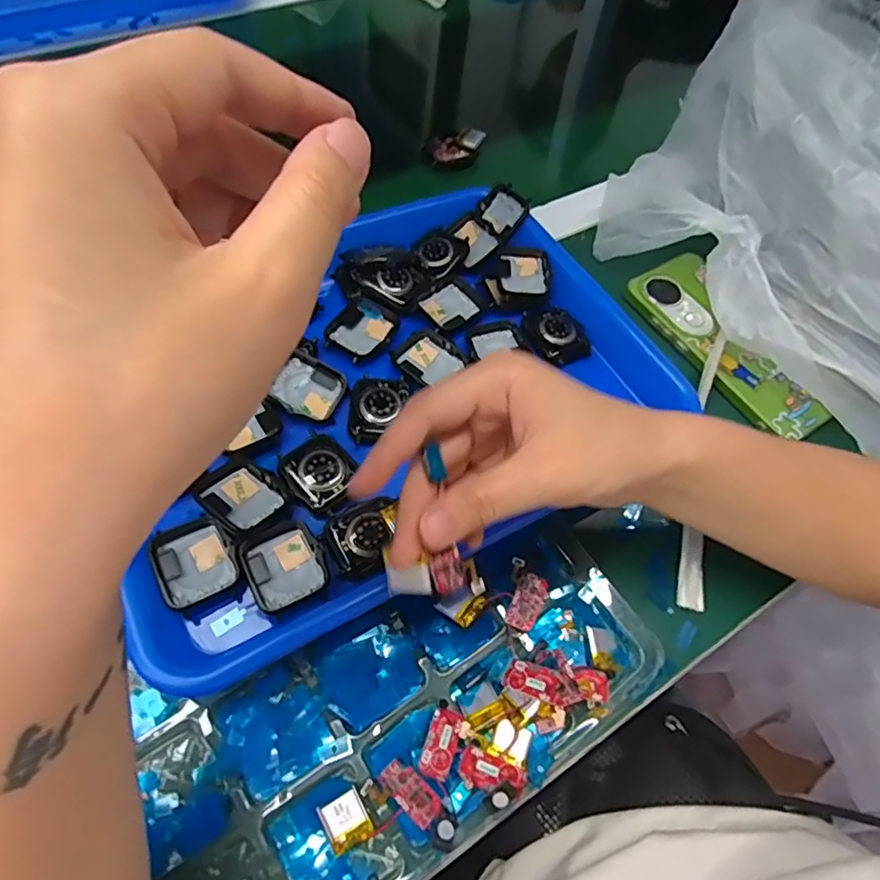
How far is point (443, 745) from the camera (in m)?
0.263
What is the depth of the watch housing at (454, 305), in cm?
38.9
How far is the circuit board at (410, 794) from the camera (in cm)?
26.2
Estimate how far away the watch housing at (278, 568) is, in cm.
29.0
